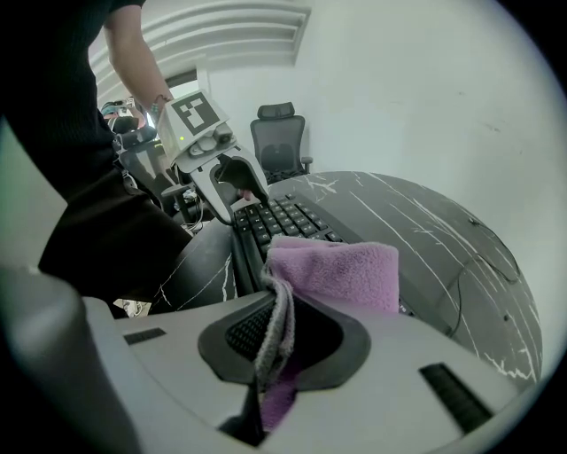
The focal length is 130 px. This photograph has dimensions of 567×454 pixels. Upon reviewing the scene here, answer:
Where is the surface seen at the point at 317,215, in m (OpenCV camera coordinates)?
(0.045, -0.017, 0.196)

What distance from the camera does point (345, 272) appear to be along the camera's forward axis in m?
0.100

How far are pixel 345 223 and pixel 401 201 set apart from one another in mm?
192

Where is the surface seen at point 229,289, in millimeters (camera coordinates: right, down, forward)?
(-67, 72, 138)

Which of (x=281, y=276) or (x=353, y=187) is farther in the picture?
(x=353, y=187)

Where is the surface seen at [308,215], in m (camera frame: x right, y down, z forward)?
(0.031, -0.016, 0.192)

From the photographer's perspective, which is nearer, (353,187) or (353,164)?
(353,187)

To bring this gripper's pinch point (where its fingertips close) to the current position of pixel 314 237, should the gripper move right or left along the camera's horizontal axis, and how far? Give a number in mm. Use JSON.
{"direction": "right", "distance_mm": 39}

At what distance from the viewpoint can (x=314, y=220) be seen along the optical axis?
0.184 meters

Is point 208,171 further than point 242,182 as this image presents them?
No

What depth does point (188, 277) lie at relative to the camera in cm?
14.9

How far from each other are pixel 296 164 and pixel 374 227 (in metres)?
1.145

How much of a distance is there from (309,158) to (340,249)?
965 mm

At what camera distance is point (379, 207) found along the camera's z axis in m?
0.248

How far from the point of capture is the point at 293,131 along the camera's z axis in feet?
3.487

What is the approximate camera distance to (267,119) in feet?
3.324

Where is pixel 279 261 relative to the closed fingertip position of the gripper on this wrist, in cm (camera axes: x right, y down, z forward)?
(0.0, -2.1, 1.5)

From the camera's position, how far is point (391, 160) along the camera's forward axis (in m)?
0.481

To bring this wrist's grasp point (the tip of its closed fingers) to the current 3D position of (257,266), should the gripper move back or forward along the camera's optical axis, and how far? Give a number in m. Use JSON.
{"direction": "forward", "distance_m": 0.033}

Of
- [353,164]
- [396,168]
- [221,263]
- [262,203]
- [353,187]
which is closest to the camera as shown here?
[221,263]

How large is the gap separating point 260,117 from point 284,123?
229 millimetres

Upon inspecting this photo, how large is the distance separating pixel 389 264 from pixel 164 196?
2.856 feet

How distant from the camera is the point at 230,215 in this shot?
7.36 inches

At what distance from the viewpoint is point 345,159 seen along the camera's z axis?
771 millimetres

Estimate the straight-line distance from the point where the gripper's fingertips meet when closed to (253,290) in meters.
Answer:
0.043

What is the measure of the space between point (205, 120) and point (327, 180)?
32.2 cm

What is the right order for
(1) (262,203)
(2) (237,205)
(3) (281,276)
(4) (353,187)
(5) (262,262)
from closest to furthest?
(3) (281,276), (5) (262,262), (1) (262,203), (2) (237,205), (4) (353,187)
